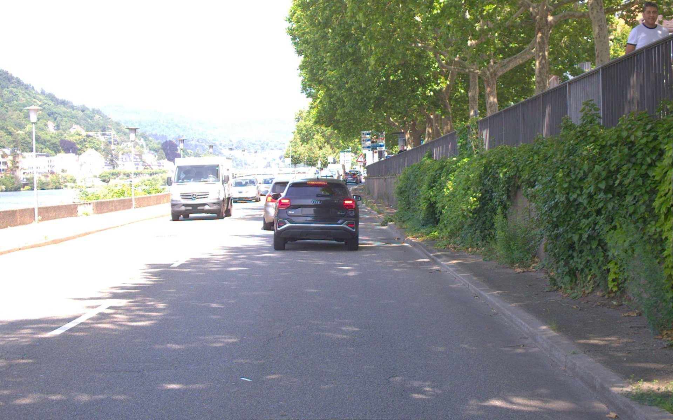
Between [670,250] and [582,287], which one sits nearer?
[670,250]

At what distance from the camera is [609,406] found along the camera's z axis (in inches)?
324

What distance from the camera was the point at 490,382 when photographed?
357 inches

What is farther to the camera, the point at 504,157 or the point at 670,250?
the point at 504,157

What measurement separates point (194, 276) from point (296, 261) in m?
3.76

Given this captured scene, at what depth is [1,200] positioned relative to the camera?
4041 cm

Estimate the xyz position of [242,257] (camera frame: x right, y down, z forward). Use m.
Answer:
(-1.73, 0.96, 22.42)

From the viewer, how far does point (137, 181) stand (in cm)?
6993

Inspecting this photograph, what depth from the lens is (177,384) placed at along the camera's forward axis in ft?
29.1

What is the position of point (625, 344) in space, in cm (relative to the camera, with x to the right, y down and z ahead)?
(241, 114, 996)

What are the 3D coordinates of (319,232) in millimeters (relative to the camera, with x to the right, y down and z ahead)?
(-291, 543, 24331)

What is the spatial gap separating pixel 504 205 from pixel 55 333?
35.9 feet

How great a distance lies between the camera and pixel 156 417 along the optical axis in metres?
7.68

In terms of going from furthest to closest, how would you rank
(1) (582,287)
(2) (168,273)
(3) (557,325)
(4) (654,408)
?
(2) (168,273) → (1) (582,287) → (3) (557,325) → (4) (654,408)

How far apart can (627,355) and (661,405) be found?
2045 millimetres

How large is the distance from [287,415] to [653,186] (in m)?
4.81

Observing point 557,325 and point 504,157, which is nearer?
point 557,325

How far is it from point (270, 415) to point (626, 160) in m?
4.85

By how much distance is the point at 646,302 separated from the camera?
12.4 m

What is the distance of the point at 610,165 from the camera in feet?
38.7

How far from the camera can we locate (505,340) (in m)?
11.4

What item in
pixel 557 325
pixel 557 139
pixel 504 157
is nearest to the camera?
pixel 557 325

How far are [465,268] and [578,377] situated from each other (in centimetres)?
920
